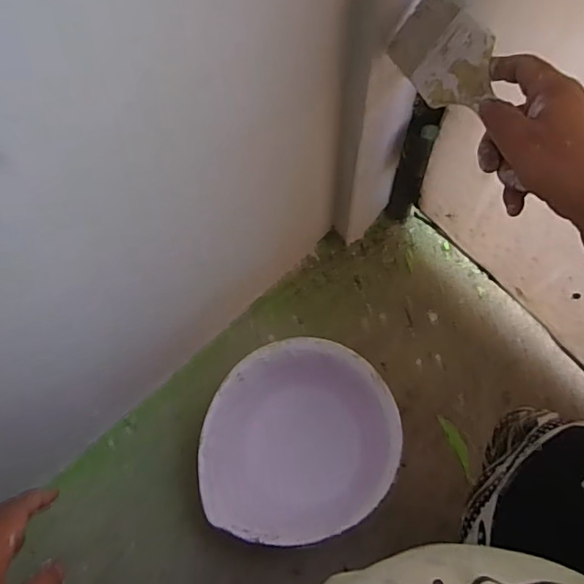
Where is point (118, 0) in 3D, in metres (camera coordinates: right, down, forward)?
(-0.198, -0.333, 0.577)

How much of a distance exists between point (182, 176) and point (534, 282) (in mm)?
466

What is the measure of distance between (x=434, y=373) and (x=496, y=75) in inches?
18.44

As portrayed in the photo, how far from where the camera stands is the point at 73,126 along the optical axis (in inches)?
22.41

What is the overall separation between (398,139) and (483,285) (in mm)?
296

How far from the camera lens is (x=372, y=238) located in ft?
2.684

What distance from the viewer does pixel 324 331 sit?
0.778 meters

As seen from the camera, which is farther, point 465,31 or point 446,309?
point 446,309

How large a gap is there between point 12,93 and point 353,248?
504 millimetres

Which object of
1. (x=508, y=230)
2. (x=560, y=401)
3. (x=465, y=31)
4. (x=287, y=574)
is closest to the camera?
(x=465, y=31)

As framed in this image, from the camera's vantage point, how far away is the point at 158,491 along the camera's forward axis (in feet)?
2.336

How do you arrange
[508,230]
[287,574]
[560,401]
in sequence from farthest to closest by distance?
1. [560,401]
2. [287,574]
3. [508,230]

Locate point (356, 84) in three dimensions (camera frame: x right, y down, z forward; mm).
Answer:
(63, -206, 499)

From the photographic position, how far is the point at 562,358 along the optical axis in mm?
734

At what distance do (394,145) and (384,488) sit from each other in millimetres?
414

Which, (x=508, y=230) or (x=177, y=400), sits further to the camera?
(x=177, y=400)

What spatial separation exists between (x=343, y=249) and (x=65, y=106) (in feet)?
1.444

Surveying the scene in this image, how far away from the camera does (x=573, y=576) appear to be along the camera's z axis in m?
0.312

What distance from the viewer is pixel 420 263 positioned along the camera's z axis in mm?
805

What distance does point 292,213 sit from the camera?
2.462ft

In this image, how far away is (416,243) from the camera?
2.677ft

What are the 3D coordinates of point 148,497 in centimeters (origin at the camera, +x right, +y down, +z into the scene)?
(-20.2, 28.9, 71.0)

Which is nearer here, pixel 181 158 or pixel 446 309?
pixel 181 158
